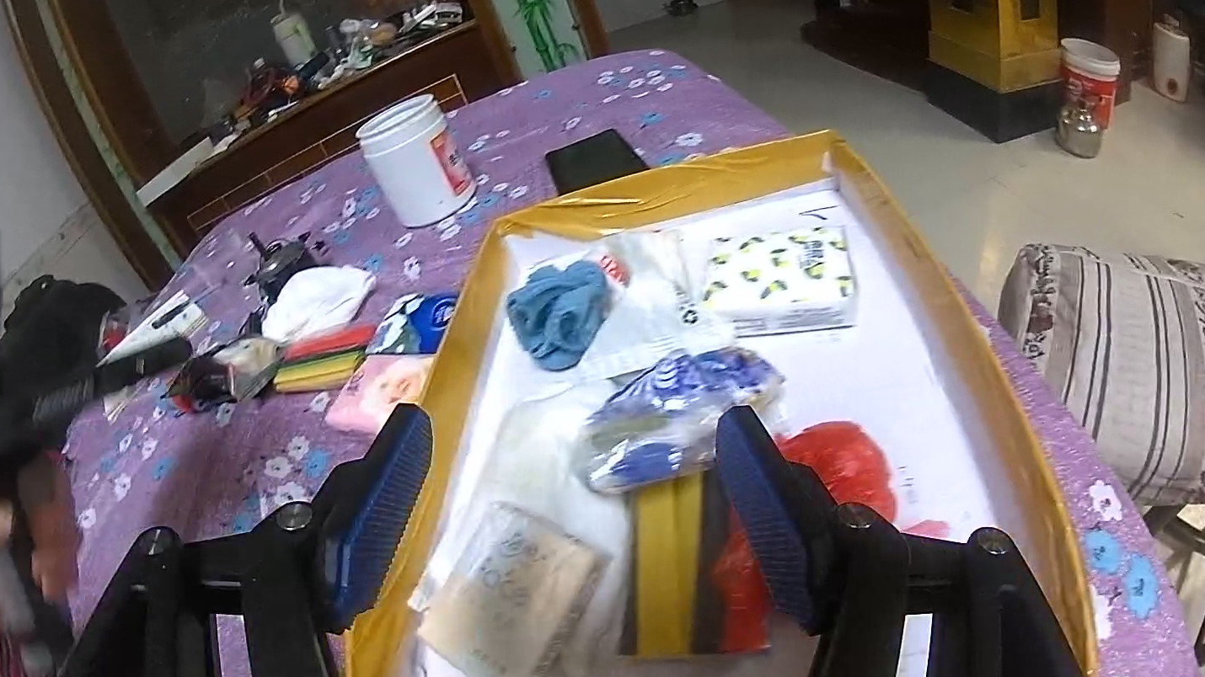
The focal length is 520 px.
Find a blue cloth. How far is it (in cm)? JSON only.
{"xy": [556, 313], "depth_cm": 24.6}
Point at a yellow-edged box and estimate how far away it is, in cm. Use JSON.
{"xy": [993, 375], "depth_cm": 13.2}
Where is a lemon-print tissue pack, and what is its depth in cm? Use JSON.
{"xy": [784, 279], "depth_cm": 22.8}
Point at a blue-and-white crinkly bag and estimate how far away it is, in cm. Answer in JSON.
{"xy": [682, 413], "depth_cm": 17.4}
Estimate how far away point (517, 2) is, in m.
1.32
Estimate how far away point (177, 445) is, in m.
0.34
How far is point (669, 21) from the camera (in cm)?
415.7
